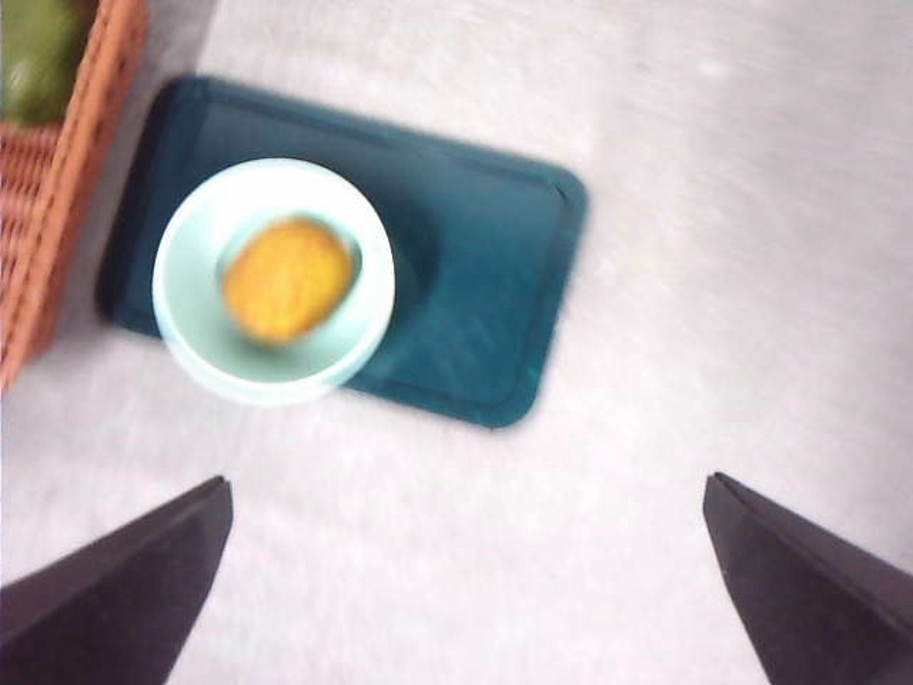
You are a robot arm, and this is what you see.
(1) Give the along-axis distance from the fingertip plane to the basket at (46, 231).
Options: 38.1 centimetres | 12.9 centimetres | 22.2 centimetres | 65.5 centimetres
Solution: 22.2 centimetres
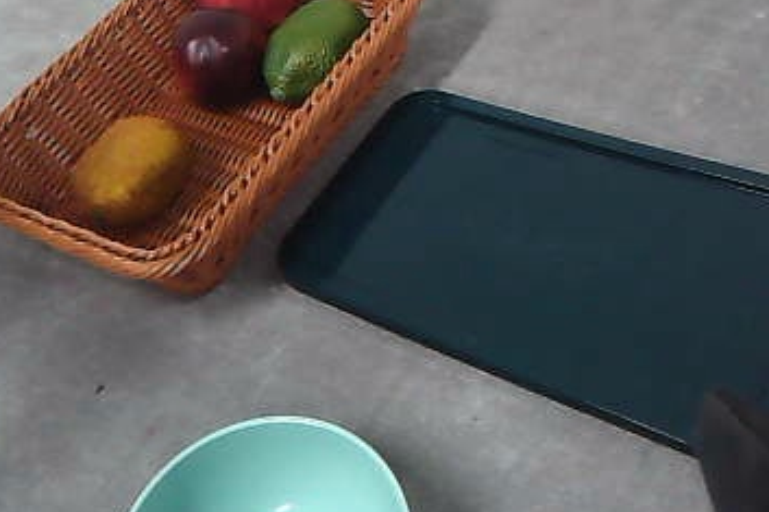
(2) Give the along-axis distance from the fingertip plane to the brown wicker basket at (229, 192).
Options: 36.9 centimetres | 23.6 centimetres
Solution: 36.9 centimetres
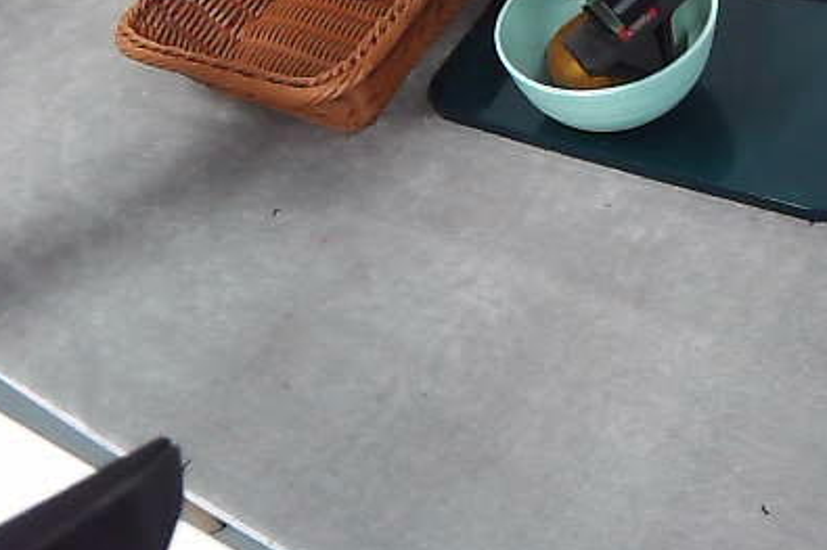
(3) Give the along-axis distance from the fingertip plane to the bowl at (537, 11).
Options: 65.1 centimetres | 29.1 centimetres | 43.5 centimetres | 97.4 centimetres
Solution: 43.5 centimetres
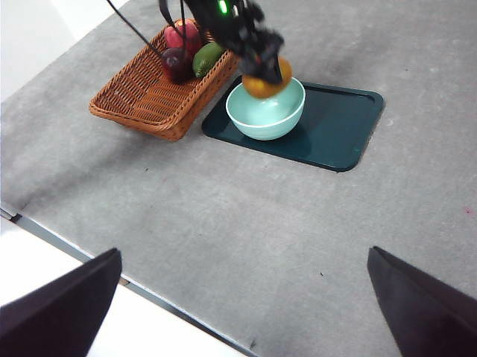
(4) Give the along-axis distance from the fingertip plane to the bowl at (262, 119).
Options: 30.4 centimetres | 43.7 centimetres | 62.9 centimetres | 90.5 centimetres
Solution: 43.7 centimetres
